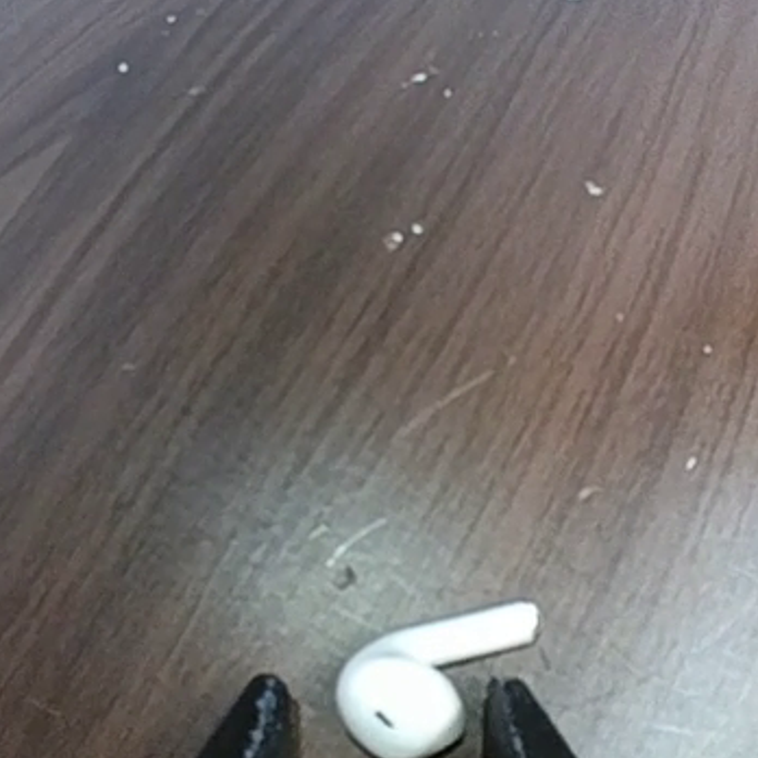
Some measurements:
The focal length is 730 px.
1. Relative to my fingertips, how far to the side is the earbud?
Right 1 mm
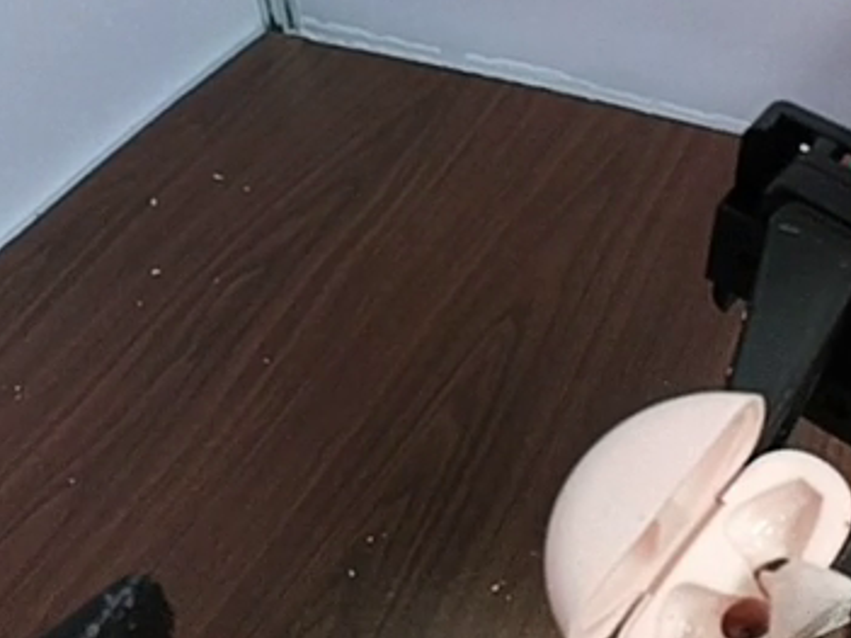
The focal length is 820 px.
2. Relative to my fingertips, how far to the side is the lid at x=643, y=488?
Right 19 mm
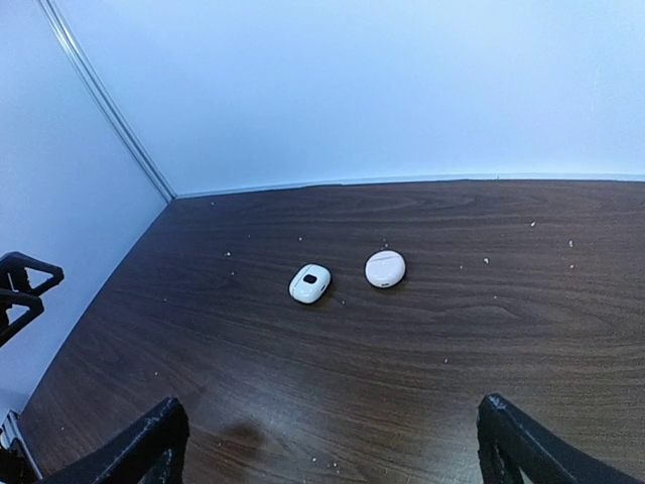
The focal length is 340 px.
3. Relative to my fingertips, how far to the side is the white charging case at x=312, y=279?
Left 21 mm
